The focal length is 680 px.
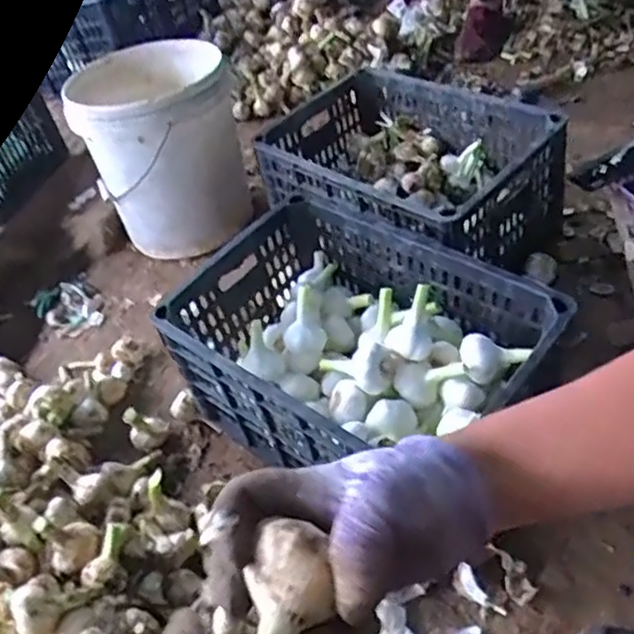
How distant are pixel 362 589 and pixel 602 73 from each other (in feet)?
5.473

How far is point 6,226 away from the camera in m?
1.325

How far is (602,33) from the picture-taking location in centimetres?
180.3

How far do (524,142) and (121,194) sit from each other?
728mm

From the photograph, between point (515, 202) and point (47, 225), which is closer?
point (515, 202)

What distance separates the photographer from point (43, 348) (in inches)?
48.17

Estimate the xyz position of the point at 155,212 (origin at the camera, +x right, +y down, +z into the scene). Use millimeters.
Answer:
(-301, -195, 1262)

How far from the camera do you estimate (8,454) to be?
93.8cm

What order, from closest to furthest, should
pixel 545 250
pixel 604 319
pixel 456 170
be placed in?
pixel 604 319 → pixel 545 250 → pixel 456 170

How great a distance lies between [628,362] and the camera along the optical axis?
32.6 cm

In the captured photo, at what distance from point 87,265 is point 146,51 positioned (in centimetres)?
44.3

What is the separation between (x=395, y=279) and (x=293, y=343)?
0.173m

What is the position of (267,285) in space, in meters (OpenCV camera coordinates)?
(-0.074, -0.048, 1.020)

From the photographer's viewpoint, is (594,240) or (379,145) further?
(379,145)

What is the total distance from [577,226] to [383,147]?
0.400 m

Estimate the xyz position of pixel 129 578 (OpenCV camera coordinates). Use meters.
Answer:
(-0.219, 0.305, 0.788)

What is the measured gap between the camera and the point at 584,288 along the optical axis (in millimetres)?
1055

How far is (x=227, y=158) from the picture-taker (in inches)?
52.90

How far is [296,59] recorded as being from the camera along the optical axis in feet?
5.870

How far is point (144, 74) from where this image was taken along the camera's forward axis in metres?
1.390

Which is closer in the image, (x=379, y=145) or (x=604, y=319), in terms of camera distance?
(x=604, y=319)

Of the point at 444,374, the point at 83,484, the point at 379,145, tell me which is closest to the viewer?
the point at 444,374

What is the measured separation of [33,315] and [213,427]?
52.8 cm
